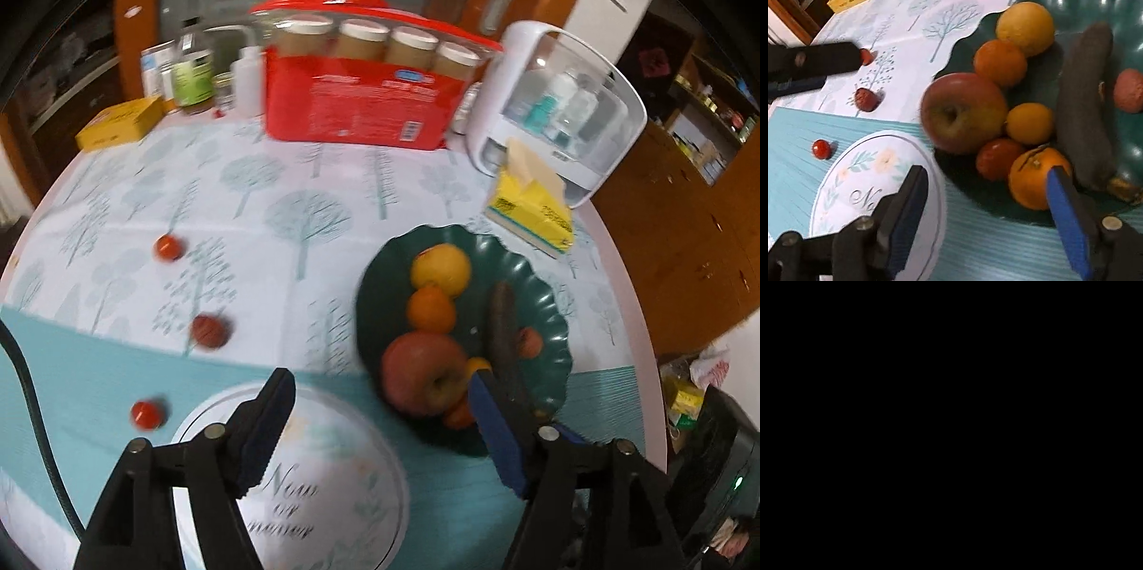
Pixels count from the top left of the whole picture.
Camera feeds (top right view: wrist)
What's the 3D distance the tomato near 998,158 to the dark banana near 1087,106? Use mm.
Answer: 71 millimetres
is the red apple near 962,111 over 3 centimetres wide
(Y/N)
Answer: Y
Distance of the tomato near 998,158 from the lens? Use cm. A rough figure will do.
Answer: 18 centimetres
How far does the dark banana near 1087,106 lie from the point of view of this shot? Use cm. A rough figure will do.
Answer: 18 centimetres
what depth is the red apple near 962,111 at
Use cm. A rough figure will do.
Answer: 19 centimetres
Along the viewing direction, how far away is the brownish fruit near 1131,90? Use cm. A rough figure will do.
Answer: 17 centimetres
